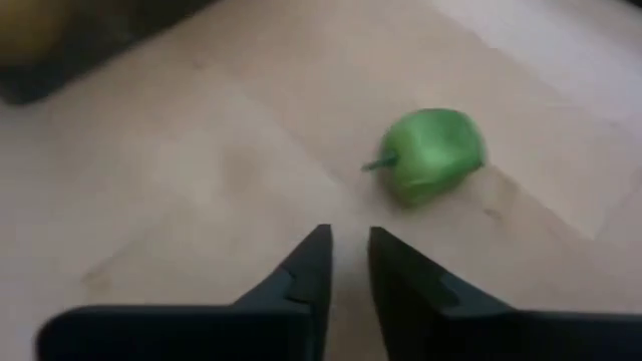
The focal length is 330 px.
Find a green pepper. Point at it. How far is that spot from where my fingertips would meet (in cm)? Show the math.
Where the fingertips would meet: pixel (354, 238), depth ≈ 10.9 cm
Green pepper: pixel (433, 153), depth ≈ 9.9 cm
Forward = object depth - fingertip depth = 9.9 - 10.9 = -1.0 cm
Right of the fingertips ≈ 2.3 cm
Down from the fingertips ≈ -2.7 cm
Straight-line distance = sqrt(forward^2 + right^2 + down^2) = sqrt((-1.0)^2 + 2.3^2 + (-2.7)^2) = 3.7 cm
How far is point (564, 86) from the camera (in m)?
0.135
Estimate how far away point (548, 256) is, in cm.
11.1
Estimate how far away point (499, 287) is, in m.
0.108
